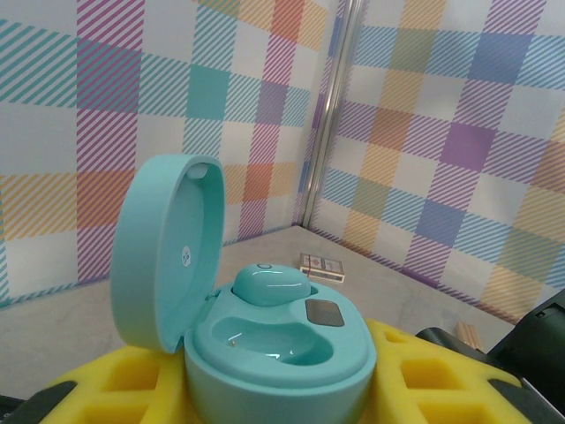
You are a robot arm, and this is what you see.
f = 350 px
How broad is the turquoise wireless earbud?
About 1.0 cm
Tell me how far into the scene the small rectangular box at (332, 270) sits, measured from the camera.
About 68.4 cm
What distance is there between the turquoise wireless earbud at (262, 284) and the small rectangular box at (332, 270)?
About 61.6 cm
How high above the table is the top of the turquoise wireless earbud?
About 27.7 cm
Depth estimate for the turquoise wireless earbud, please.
About 8.6 cm
